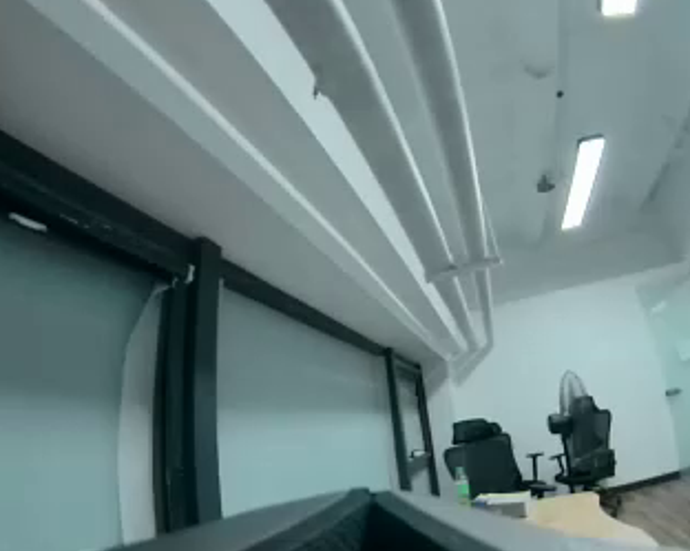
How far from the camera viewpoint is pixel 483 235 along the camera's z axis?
1477 millimetres

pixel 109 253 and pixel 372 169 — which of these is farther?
pixel 372 169

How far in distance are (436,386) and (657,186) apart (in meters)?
3.67

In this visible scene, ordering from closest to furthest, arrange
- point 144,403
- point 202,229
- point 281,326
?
point 144,403
point 202,229
point 281,326

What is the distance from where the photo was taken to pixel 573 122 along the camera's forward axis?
242.9 cm

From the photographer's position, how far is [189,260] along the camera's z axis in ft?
2.93

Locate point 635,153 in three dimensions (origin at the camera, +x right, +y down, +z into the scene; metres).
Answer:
(2.859, -1.335, 2.620)

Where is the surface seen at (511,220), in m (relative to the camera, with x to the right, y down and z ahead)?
(1.838, -0.656, 3.464)

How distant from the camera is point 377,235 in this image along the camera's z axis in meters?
1.46

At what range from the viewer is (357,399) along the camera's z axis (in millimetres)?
1791

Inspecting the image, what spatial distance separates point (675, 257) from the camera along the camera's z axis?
2953 millimetres

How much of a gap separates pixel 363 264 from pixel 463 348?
254.2 cm

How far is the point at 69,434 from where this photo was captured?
1.746 ft

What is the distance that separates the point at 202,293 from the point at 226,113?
0.47 metres

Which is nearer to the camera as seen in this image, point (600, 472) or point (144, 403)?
point (144, 403)

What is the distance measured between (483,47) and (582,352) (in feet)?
10.46

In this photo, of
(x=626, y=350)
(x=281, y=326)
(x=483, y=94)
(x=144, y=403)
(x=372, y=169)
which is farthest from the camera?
(x=626, y=350)

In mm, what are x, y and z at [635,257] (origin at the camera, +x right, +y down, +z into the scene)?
(3466, -327, 3206)

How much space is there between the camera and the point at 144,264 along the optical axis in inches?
30.50

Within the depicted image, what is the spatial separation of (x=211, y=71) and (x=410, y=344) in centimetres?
197.7

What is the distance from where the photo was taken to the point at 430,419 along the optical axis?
2752mm

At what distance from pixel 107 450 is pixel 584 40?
3.20 m

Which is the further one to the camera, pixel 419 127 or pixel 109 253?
pixel 419 127
